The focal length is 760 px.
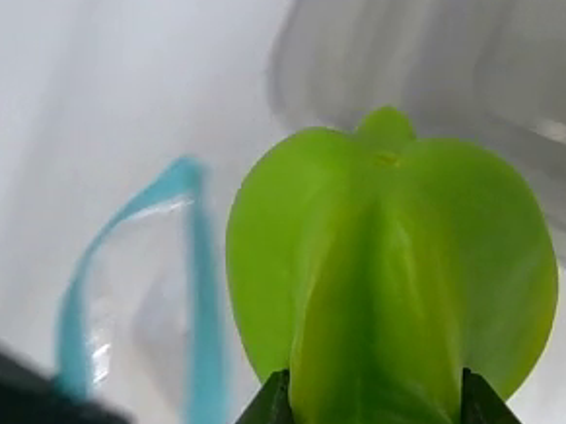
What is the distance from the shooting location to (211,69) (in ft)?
1.700

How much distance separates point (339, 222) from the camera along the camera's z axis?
0.129 metres

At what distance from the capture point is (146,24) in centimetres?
55.1

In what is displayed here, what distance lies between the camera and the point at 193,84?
1.717 feet

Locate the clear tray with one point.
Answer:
[401, 10]

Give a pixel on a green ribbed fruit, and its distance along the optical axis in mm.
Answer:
(391, 284), 127 mm

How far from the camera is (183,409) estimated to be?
0.483 meters

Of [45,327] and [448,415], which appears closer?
[448,415]

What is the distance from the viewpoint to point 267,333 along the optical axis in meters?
0.153

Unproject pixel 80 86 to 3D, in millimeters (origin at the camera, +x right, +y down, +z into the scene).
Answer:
(-140, -87, 572)

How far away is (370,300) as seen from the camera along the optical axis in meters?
0.130

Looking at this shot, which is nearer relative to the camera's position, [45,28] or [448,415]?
[448,415]

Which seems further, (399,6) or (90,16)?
(90,16)

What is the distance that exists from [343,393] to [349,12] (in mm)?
373

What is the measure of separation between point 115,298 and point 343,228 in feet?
1.380

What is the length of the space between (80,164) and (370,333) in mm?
460

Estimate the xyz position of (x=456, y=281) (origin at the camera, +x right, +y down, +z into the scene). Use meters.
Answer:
(0.031, 0.012, 0.132)

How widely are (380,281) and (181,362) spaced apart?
1.261 ft

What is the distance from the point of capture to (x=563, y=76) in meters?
0.400
